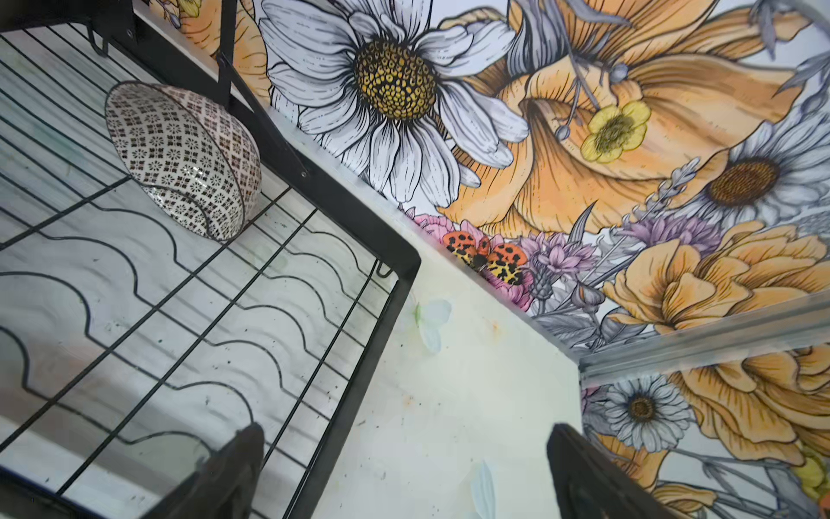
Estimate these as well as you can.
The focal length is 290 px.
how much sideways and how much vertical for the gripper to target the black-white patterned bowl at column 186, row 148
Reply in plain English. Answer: Shift 19.7 centimetres left and 6.5 centimetres up.
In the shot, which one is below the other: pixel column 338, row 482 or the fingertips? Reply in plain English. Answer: Pixel column 338, row 482 appears below the fingertips in the shot.
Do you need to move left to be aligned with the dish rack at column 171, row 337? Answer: yes
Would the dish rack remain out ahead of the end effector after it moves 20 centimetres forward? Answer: no
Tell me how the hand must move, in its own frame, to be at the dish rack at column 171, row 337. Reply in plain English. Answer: Move 18.2 centimetres left, 5.6 centimetres down and 12.3 centimetres forward.
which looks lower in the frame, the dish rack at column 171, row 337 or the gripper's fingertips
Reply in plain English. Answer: The gripper's fingertips are lower in the frame.
